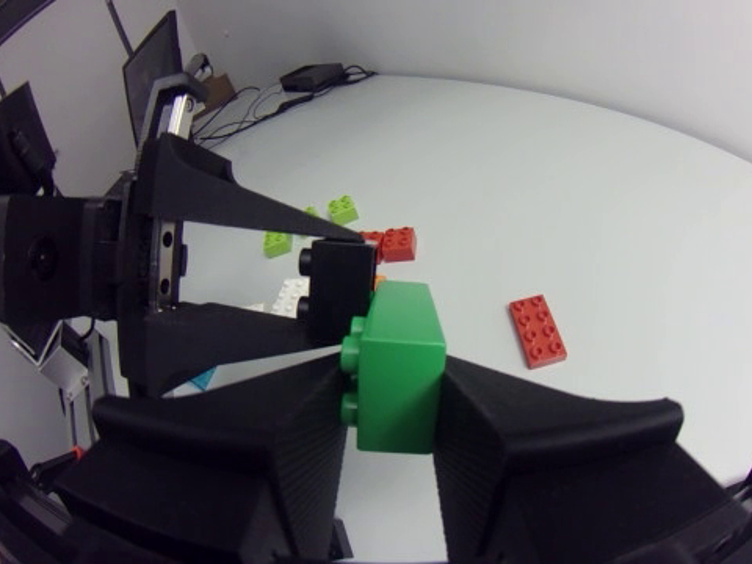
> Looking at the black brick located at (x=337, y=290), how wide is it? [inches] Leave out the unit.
0.8
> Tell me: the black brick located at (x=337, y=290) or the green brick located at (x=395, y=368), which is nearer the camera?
green brick
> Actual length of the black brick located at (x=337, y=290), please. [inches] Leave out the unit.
1.3
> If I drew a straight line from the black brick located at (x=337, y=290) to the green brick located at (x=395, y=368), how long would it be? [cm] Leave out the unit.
3.7
